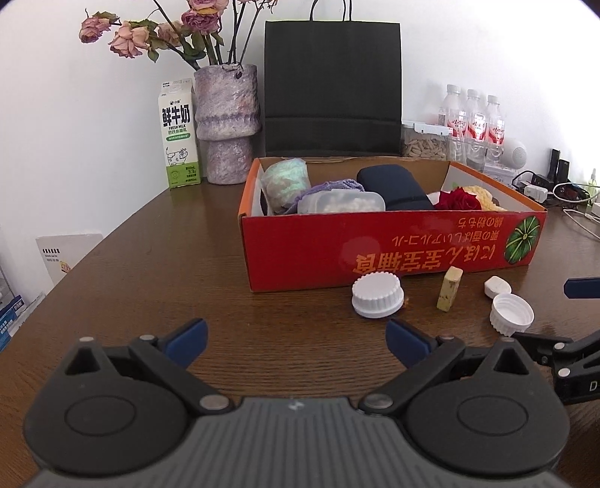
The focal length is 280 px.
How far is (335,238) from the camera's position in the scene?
0.702ft

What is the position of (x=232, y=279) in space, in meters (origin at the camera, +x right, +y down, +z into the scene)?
(-0.061, 0.027, 0.259)

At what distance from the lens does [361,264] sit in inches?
9.04

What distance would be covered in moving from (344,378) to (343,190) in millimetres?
159

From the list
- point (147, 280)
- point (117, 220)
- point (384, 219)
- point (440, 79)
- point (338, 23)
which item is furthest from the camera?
point (117, 220)

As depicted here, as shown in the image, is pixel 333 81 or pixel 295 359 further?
pixel 333 81

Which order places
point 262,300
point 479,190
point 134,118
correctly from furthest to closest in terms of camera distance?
point 134,118 > point 479,190 > point 262,300

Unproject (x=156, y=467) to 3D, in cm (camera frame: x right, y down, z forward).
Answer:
(-2.6, 4.0, 3.5)

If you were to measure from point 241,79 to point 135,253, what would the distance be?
366mm

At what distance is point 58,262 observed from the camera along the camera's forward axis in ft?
2.642

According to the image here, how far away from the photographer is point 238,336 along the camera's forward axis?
0.643 feet

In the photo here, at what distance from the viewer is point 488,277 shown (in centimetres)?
24.1

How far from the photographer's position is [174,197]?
50.3 centimetres

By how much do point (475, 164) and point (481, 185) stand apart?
170 millimetres

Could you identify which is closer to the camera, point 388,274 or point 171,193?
point 388,274

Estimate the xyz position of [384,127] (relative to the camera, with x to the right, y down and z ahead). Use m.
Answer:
(0.163, -0.233, 0.472)

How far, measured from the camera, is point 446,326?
0.193 metres

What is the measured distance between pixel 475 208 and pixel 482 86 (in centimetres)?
51.8

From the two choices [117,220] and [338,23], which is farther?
[117,220]

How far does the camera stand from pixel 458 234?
22.2 centimetres

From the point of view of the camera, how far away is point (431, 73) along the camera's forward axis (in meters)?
0.500

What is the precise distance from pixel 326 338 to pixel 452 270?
0.384ft

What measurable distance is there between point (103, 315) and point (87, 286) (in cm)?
7.2
